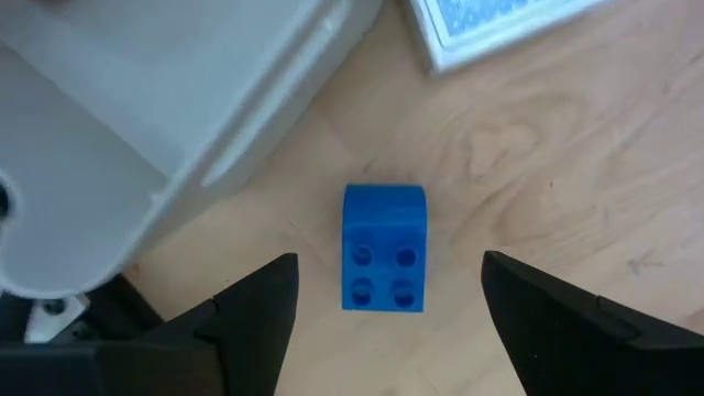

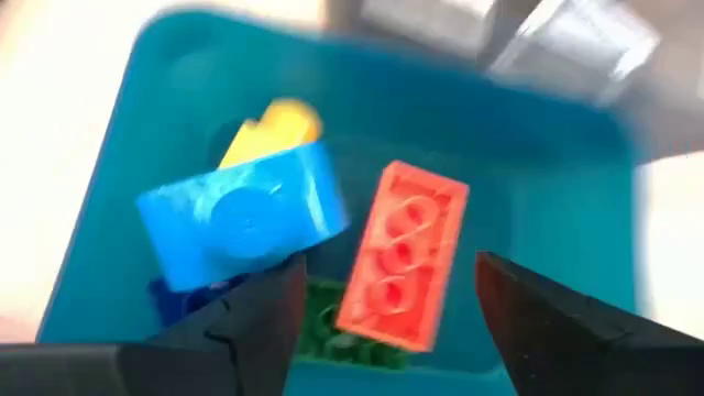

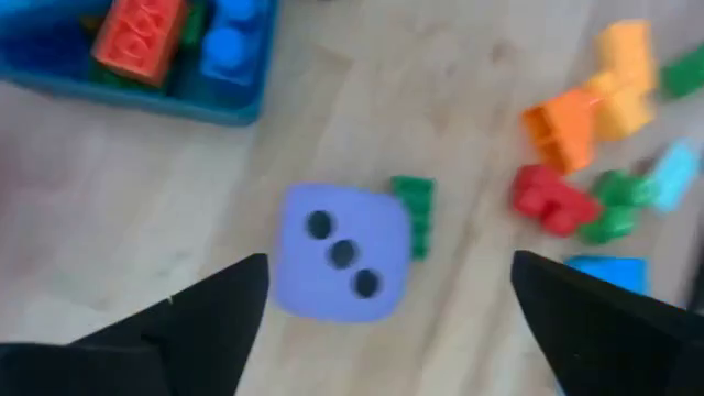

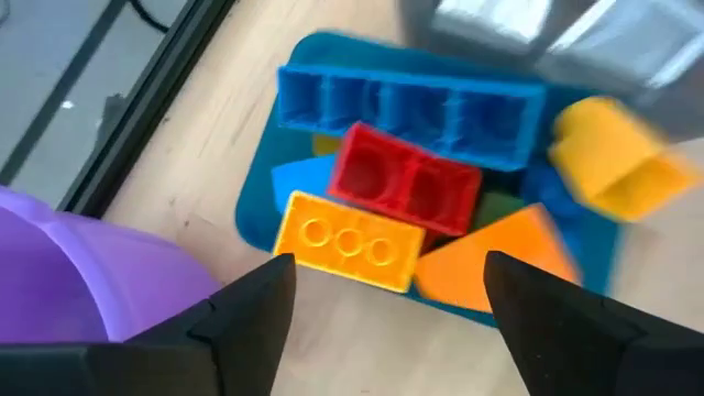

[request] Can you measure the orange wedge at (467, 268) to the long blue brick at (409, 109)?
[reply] approx. 8.0 centimeters
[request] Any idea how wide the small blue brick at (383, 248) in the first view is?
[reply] approx. 3.1 centimeters
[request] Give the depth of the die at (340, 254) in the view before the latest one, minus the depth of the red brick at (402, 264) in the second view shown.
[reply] 7.1 centimeters
